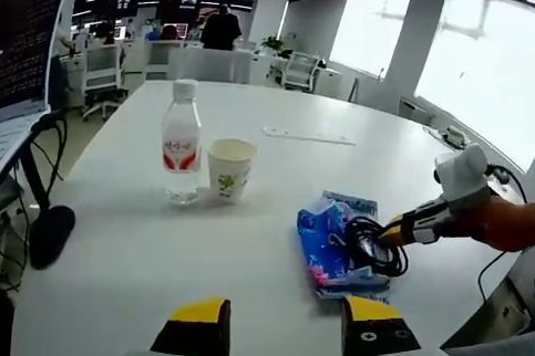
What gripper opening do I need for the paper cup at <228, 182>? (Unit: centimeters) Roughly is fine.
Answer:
Approximately 6 cm
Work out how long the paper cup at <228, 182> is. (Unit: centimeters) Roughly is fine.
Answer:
Approximately 9 cm
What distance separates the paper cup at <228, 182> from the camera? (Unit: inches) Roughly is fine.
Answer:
Approximately 13 in
